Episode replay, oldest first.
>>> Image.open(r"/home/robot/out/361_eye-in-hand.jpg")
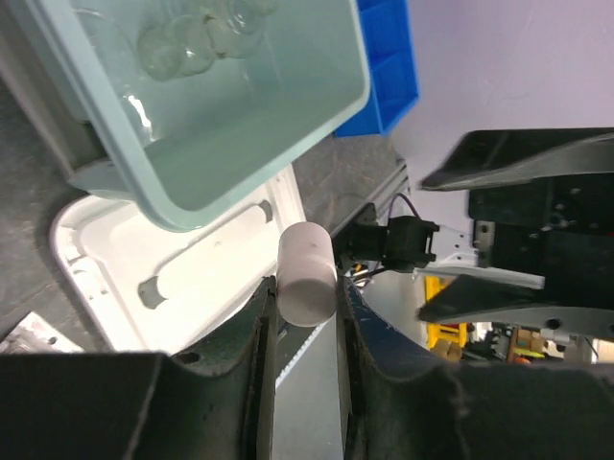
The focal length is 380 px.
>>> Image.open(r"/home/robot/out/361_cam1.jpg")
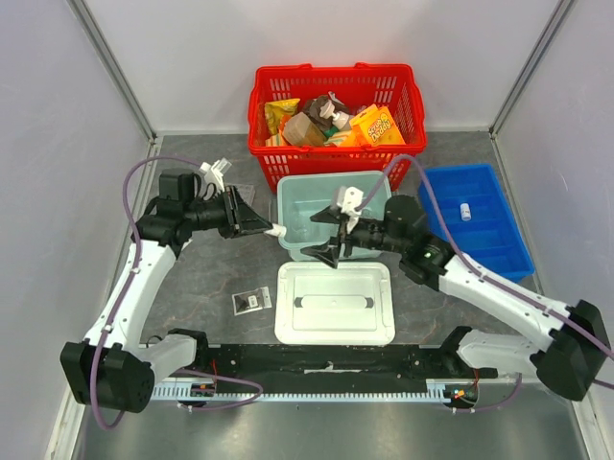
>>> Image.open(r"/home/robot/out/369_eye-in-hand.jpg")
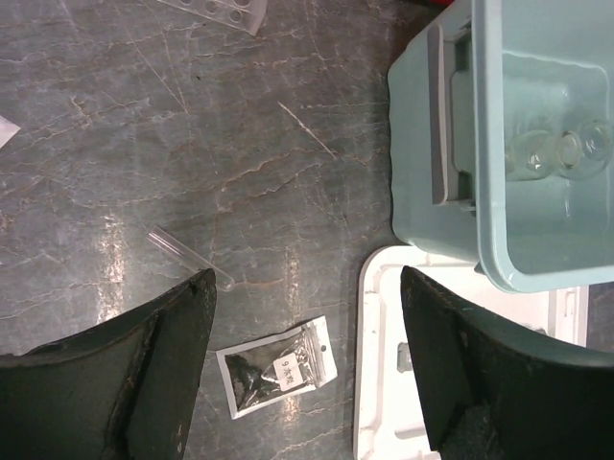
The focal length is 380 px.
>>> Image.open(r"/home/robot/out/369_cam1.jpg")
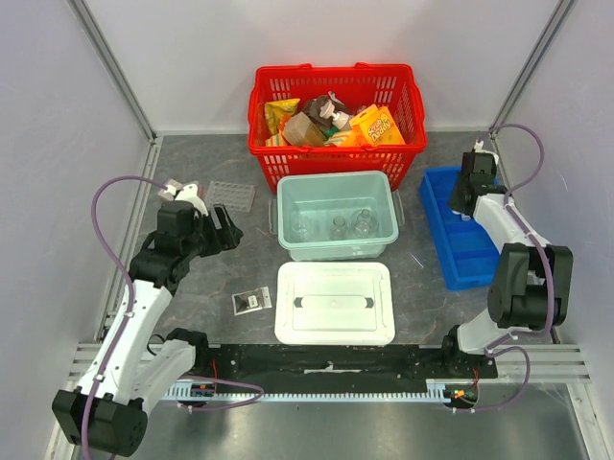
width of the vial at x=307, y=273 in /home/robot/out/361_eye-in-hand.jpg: 0.9 inches
